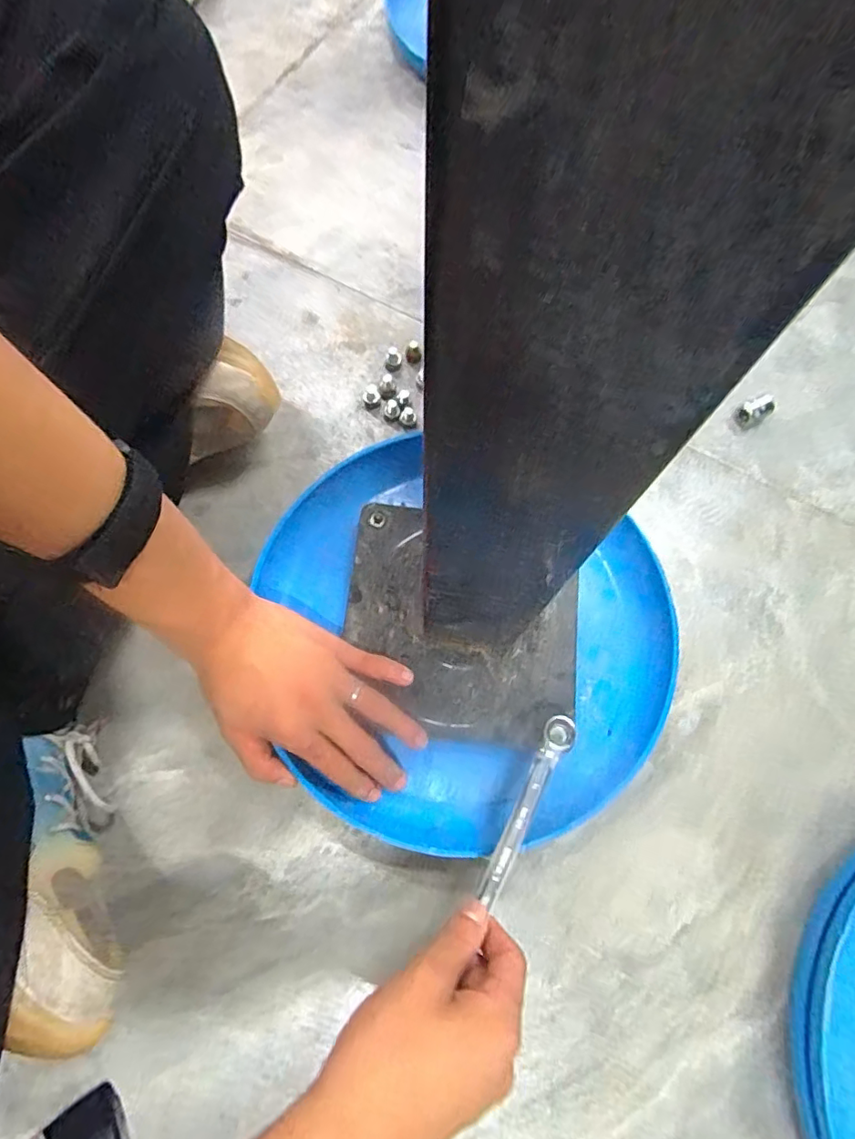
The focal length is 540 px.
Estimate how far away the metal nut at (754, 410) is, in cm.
46.8
